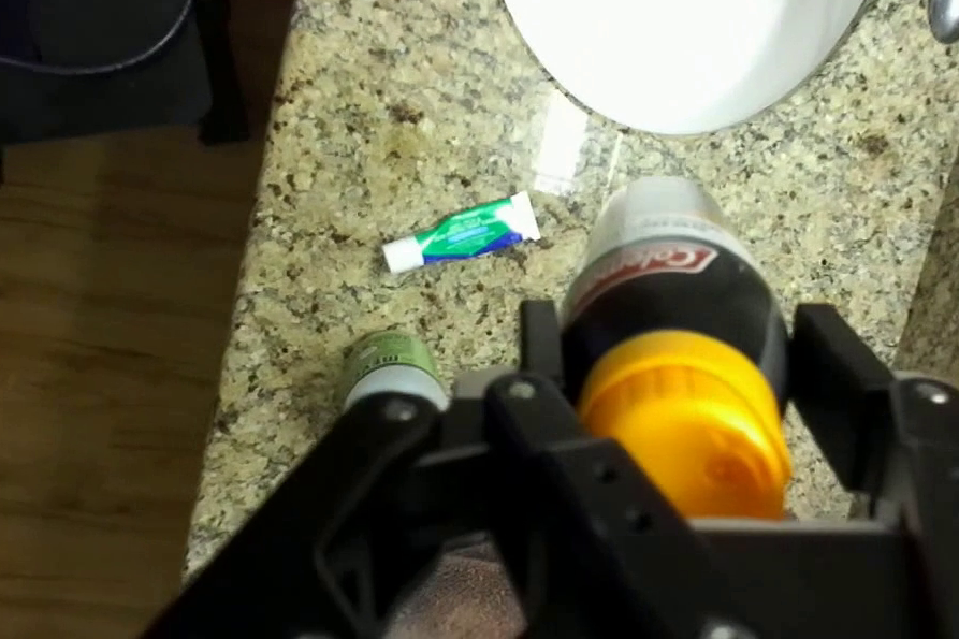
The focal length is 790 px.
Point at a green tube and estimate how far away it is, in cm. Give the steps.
Location: (465, 233)
Edge pixels: (384, 256), (534, 215)
Apparent span = √((534 − 384)² + (256 − 215)²) = 156 px
Physical span ≈ 11.6 cm
Distance = focal length × physical span / apparent span = 790 × 11.6 / 156 = 58.7 cm
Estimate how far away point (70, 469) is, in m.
1.355
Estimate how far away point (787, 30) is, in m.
0.623
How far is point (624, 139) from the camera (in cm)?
61.2
